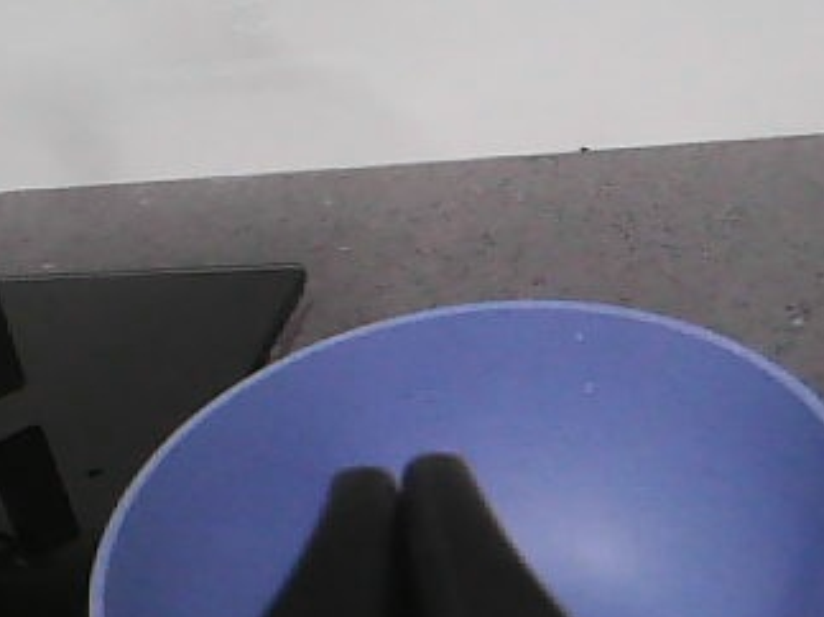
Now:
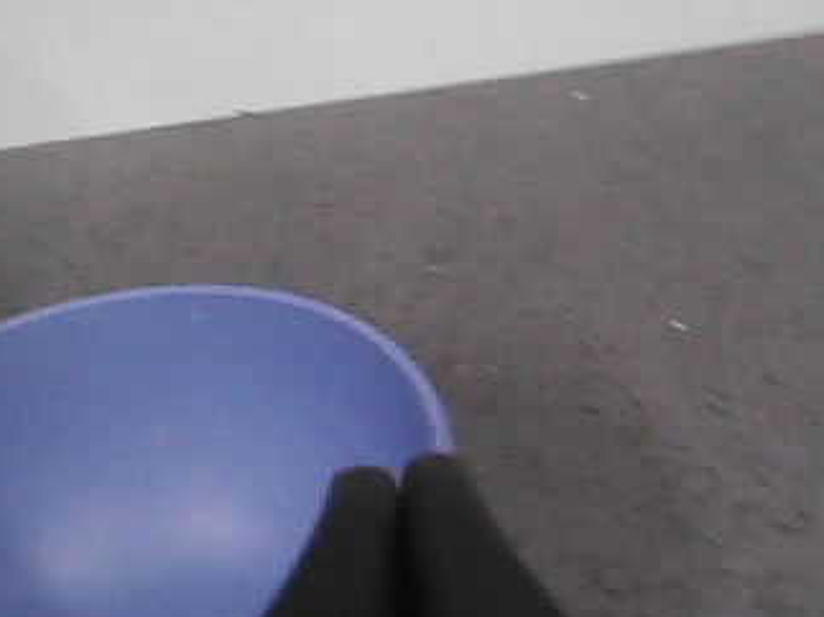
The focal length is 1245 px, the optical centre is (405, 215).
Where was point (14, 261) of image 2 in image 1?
[365, 273]
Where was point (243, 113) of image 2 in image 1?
[585, 151]
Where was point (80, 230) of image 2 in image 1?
[428, 250]
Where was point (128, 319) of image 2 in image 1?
[516, 333]
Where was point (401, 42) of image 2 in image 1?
[757, 89]
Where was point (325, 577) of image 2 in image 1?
on the gripper
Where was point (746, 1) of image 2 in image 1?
out of view
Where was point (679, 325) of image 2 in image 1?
out of view
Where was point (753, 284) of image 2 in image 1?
out of view
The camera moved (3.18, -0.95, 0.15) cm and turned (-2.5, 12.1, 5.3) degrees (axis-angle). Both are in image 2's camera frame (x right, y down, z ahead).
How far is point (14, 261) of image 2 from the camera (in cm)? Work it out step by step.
In image 1: (365, 273)
Lens distortion: small
Without the rotation = (365, 273) rotated by (2.5, -12.1, -5.3) degrees = (100, 235)
Shift in x = 100 - 14 = 86 px
Pixels from centre = 100 - 405 = -305 px
Depth = (focal length × move right - pixels from centre × move ahead) / shift = (1245 × 3.18 - (-305) × 0.15) / 86 = (3959.1 - (-45.75)) / 86 = 4004.85 / 86 = 46.6 cm
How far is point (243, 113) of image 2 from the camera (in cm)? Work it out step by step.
In image 1: (585, 151)
Lens distortion: small
Without the rotation = (585, 151) rotated by (2.5, -12.1, -5.3) degrees = (312, 93)
Shift in x = 312 - 243 = 69 px
Pixels from centre = 312 - 405 = -93 px
Depth = (focal length × move right - pixels from centre × move ahead) / shift = (1245 × 3.18 - (-93) × 0.15) / 69 = (3959.1 - (-13.95)) / 69 = 3973.05 / 69 = 57.6 cm
